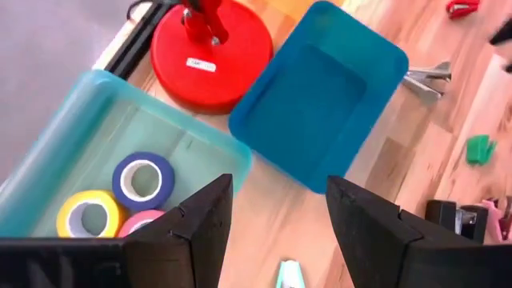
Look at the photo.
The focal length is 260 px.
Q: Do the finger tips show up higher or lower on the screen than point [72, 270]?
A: Higher.
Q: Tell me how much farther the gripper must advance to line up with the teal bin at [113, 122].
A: Around 19.8 cm.
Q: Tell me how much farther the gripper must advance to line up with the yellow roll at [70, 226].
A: Around 12.0 cm.
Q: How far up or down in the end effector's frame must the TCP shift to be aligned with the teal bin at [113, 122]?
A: 2.2 cm down.
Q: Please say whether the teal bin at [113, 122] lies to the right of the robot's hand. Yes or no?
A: No.
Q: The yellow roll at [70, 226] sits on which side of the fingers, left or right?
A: Left.
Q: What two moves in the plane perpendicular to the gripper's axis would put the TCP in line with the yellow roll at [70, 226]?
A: 20.2 cm left, 11.1 cm down.
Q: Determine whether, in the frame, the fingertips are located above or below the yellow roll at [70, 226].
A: Above.
